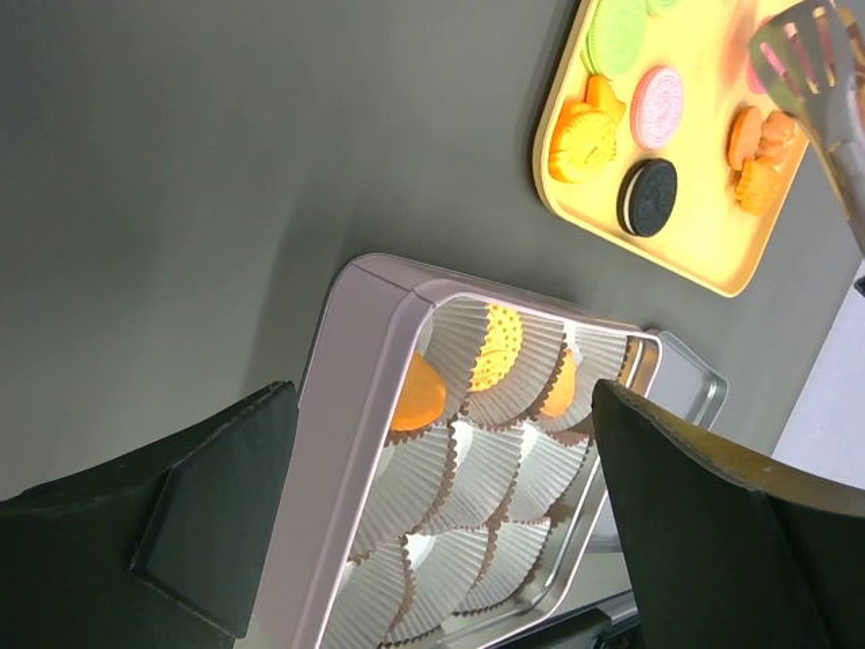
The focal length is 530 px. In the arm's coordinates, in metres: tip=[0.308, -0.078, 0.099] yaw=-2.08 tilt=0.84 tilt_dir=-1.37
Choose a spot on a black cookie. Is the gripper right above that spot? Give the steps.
Black cookie: pixel (646, 195)
Going straight down, the gripper lands at: (306, 315)
Offset right in the picture ≈ 0.212 m
Offset up in the picture ≈ 0.031 m
Picture right, in the arm's axes = (cos(yaw), sin(yaw)) = (cos(-2.08), sin(-2.08)) = (-0.487, -0.873)
Picture up, in the arm's axes = (-sin(yaw), cos(yaw)) = (0.873, -0.487)
Move = offset right × picture right + offset up × picture up = 0.212 × (-0.487, -0.873) + 0.031 × (0.873, -0.487) = (-0.076, -0.200) m
New position = tip + move = (0.308, -0.078) + (-0.076, -0.200) = (0.232, -0.278) m
Length of the move = √((-0.076)² + (-0.200)²) = 0.214 m
Lined up (within 0.02 m)? 0.214 ≥ 0.02, so no
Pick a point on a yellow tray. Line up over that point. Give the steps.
Yellow tray: pixel (712, 244)
Going straight down, the gripper lands at: (306, 315)
Offset right in the picture ≈ 0.337 m
Offset up in the picture ≈ -0.017 m (measured parallel to the ground, though from here the point appears above the landing spot)
Picture right, in the arm's axes = (cos(yaw), sin(yaw)) = (cos(-2.08), sin(-2.08)) = (-0.487, -0.873)
Picture up, in the arm's axes = (-sin(yaw), cos(yaw)) = (0.873, -0.487)
Move = offset right × picture right + offset up × picture up = 0.337 × (-0.487, -0.873) + (-0.017) × (0.873, -0.487) = (-0.179, -0.286) m
New position = tip + move = (0.308, -0.078) + (-0.179, -0.286) = (0.129, -0.364) m
Length of the move = √((-0.179)² + (-0.286)²) = 0.337 m
Already lined up (within 0.02 m)? 0.337 ≥ 0.02, so no
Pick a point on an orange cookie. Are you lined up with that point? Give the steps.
Orange cookie: pixel (749, 121)
Going straight down, the gripper lands at: (306, 315)
Offset right in the picture ≈ 0.335 m
Offset up in the picture ≈ 0.073 m
Picture right, in the arm's axes = (cos(yaw), sin(yaw)) = (cos(-2.08), sin(-2.08)) = (-0.487, -0.873)
Picture up, in the arm's axes = (-sin(yaw), cos(yaw)) = (0.873, -0.487)
Move = offset right × picture right + offset up × picture up = 0.335 × (-0.487, -0.873) + 0.073 × (0.873, -0.487) = (-0.099, -0.328) m
New position = tip + move = (0.308, -0.078) + (-0.099, -0.328) = (0.209, -0.406) m
Length of the move = √((-0.099)² + (-0.328)²) = 0.343 m
Lined up (within 0.02 m)? 0.343 ≥ 0.02, so no
